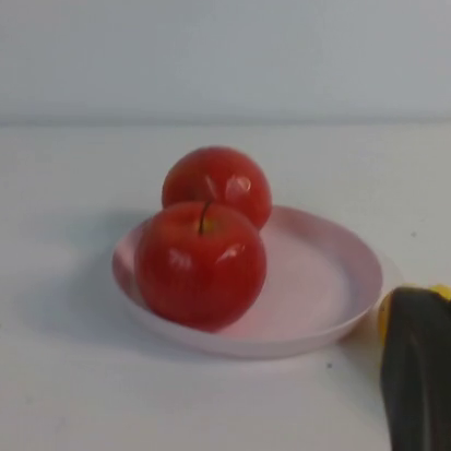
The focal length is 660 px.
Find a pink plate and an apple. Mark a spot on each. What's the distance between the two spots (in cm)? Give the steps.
Pink plate: pixel (324, 273), depth ≈ 46.7 cm
Apple: pixel (200, 264), depth ≈ 37.0 cm
Difference in the image plane ≈ 9.1 cm
Depth difference = 46.7 − 37.0 = 9.7 cm
Distance = √(difference in the image plane² + depth difference²) = √(9.1² + 9.7²) = 13.3 cm
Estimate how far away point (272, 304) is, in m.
0.435
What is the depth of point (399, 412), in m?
0.102
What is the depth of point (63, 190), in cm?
60.4
